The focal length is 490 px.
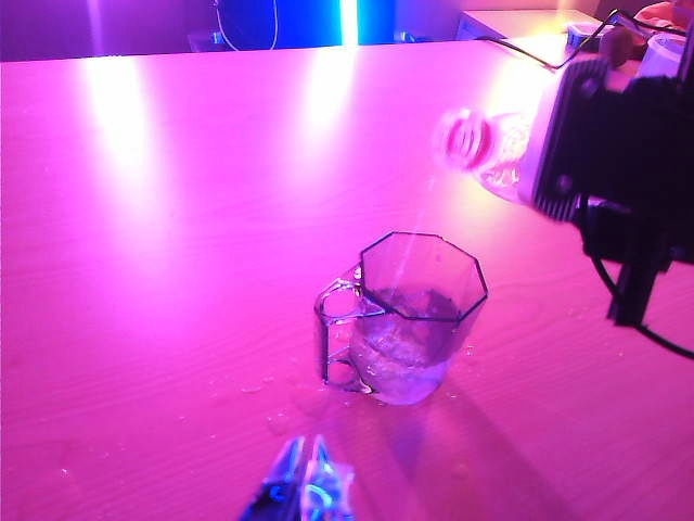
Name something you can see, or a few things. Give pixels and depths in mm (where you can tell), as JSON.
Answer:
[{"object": "mug", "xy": [408, 331], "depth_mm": 284}, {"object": "tilted mineral water bottle", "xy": [495, 147]}]

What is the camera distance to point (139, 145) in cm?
56.1

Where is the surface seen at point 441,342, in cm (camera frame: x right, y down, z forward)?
(5.0, 4.8, 29.0)

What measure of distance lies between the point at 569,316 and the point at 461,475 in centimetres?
19.5

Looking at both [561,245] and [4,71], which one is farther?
[4,71]

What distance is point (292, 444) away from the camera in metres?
0.32

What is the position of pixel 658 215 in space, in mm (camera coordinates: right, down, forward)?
(151, -23, 247)

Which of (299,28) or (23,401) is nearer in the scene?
(23,401)

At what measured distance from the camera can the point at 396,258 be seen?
13.18 inches

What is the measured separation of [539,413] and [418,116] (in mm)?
471

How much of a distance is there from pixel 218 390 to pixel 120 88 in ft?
1.64

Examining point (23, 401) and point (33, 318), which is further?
point (33, 318)

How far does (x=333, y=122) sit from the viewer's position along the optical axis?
662 mm

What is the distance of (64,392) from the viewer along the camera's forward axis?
327 mm

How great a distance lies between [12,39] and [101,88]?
76.9cm

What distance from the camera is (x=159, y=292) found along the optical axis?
40.1cm

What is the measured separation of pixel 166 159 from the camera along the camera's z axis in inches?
21.52

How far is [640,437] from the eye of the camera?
1.166ft
